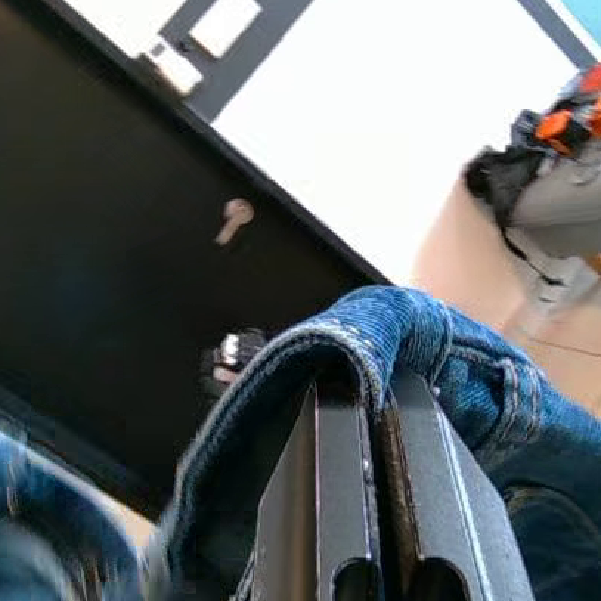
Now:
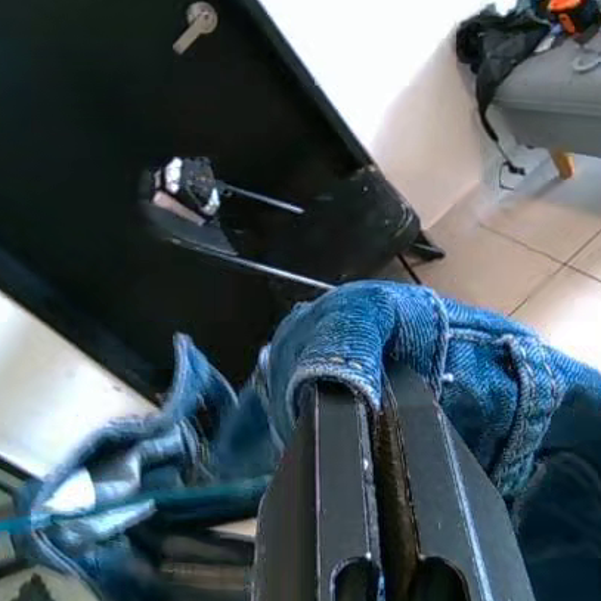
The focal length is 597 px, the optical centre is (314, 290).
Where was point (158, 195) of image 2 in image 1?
[218, 370]
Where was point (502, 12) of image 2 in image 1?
[500, 149]
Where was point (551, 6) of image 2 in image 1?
[541, 135]
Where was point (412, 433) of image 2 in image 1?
on the gripper
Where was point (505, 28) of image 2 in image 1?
[507, 162]
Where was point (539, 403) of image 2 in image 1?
moved
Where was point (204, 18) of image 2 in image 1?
[241, 212]
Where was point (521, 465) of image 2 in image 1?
hidden
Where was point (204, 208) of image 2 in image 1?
hidden
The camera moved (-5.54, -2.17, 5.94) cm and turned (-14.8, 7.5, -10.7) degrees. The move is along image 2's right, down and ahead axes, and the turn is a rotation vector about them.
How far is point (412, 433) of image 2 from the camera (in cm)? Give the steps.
In image 1: it moves with the camera, so can't triangulate
Depth ≈ 8.1 cm
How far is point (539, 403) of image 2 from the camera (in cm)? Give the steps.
In image 1: it moved, so can't triangulate
Depth ≈ 11.8 cm
